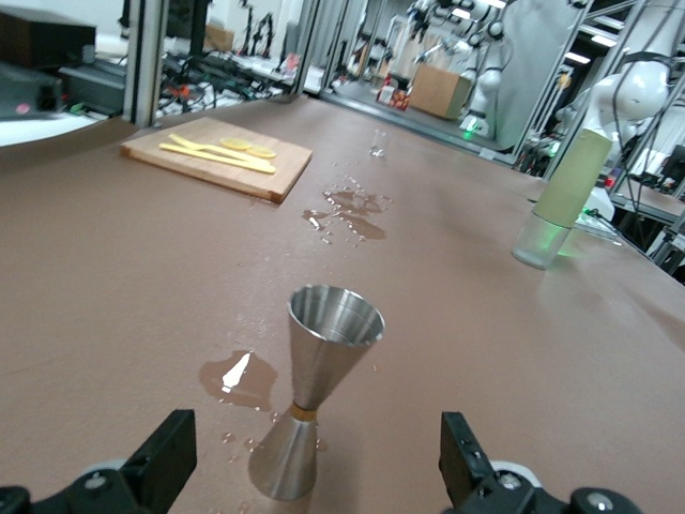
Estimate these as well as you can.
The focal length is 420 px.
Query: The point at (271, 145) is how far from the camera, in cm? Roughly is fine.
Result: 83 cm
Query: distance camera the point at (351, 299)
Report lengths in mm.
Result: 209 mm
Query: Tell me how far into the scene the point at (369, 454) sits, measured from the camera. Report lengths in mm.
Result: 276 mm
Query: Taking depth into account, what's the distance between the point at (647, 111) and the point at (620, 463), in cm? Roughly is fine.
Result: 96 cm
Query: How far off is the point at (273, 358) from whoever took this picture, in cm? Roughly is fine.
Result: 33 cm
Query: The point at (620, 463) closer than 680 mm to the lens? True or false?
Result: true
